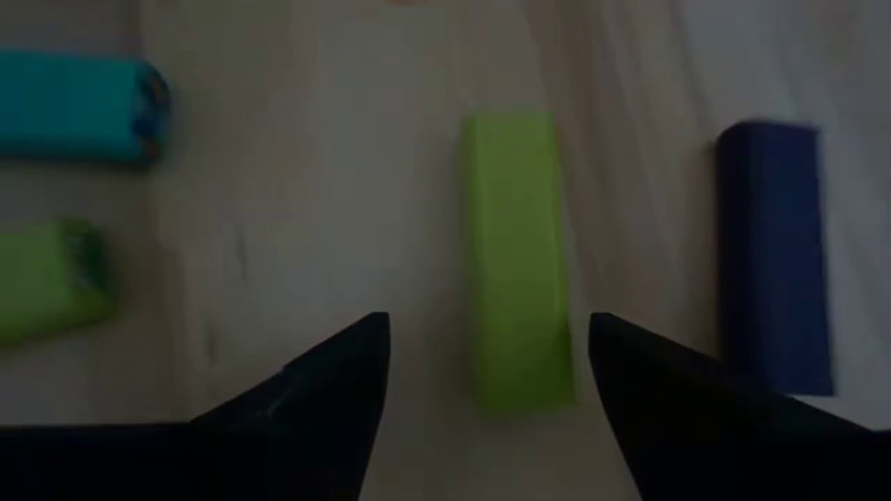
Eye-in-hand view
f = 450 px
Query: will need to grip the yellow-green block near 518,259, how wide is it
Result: 2.4 cm
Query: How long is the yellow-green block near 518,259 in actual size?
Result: 7.5 cm
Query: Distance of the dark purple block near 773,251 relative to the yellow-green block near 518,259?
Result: 7.2 cm
